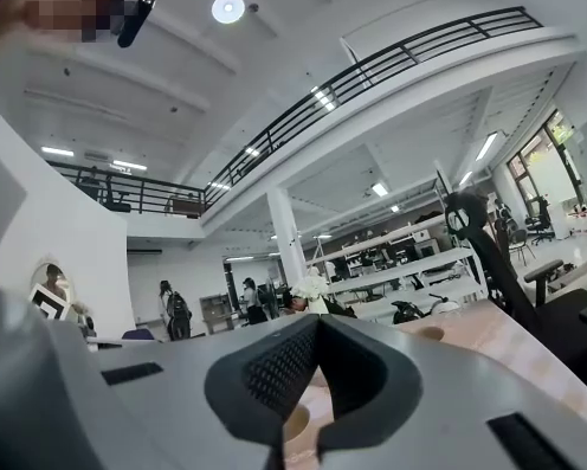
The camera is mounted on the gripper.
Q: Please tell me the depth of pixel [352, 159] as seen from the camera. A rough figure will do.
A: approximately 107 inches
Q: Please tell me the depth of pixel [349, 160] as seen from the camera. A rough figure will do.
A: approximately 108 inches
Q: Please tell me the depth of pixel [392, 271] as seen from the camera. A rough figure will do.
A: approximately 77 inches
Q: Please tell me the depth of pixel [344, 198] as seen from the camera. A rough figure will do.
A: approximately 169 inches
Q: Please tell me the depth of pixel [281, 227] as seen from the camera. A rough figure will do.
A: approximately 100 inches
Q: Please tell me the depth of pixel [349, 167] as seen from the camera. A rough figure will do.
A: approximately 117 inches
